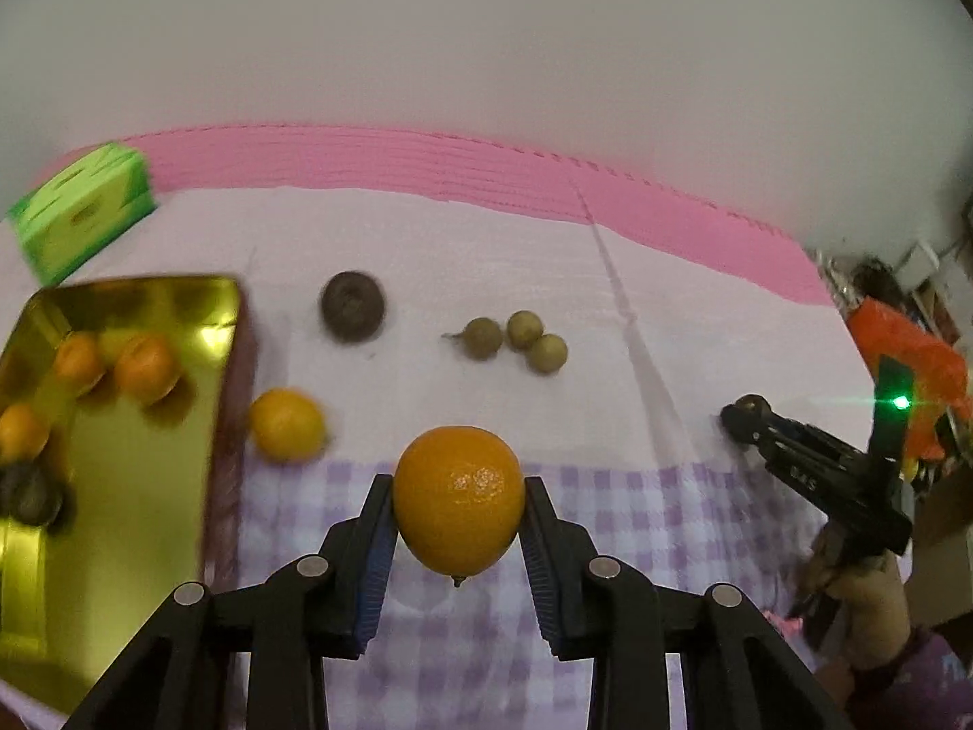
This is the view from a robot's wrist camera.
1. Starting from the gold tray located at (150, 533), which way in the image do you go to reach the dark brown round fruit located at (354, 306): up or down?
Up
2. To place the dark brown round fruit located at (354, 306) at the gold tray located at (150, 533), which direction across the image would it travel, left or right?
Left
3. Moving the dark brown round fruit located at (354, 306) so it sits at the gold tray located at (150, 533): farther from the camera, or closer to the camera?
Closer
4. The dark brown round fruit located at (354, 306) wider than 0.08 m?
No
